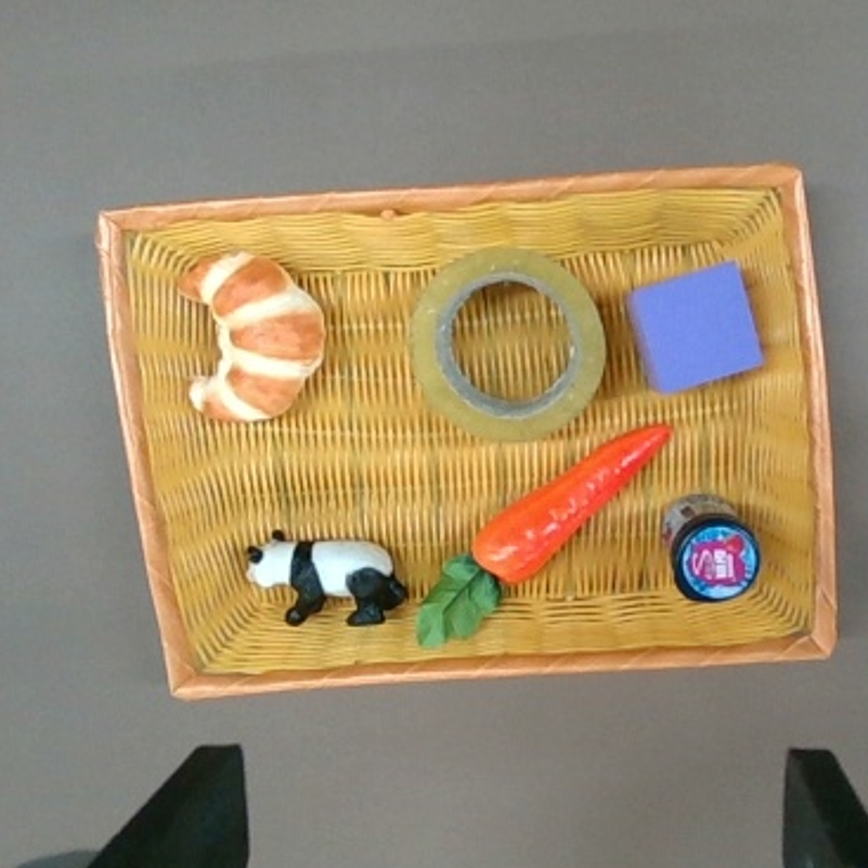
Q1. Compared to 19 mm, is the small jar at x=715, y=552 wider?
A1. yes

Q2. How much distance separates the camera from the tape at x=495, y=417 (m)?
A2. 0.538 m

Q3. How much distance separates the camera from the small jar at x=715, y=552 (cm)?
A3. 50.2 cm

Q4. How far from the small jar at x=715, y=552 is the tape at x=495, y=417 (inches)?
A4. 5.9 in

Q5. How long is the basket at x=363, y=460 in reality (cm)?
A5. 40.1 cm

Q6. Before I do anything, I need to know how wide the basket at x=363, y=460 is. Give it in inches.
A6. 11.0 in

